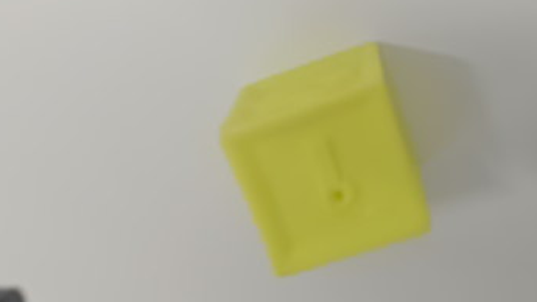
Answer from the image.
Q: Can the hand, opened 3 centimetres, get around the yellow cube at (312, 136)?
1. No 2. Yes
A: 1.
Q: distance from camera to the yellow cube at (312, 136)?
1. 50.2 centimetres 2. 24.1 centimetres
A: 2.
